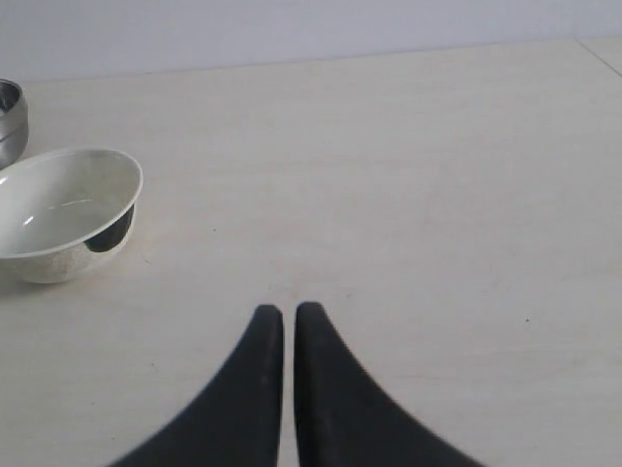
Input: Is the white bowl seen at (54, 215) within a radius of 15cm around the gripper fingertips?
Output: No
